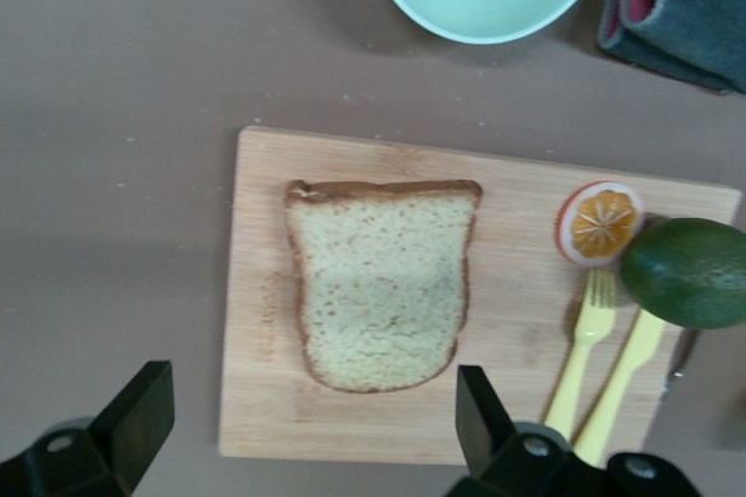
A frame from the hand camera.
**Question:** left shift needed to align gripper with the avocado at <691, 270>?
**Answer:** nope

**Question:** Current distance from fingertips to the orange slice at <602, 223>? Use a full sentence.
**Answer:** The orange slice at <602, 223> is located 232 mm from the end effector's fingertips.

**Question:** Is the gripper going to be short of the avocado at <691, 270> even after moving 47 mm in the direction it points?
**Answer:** yep

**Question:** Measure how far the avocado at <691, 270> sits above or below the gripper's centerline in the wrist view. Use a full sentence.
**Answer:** Aligning the fingers with the avocado at <691, 270>, as seen in the wrist camera, takes a vertical move of 7 mm up.

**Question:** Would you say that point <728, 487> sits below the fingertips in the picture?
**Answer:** Yep.

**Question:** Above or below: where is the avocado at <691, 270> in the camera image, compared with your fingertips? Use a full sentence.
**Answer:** The avocado at <691, 270> appears above the fingertips in the camera image.

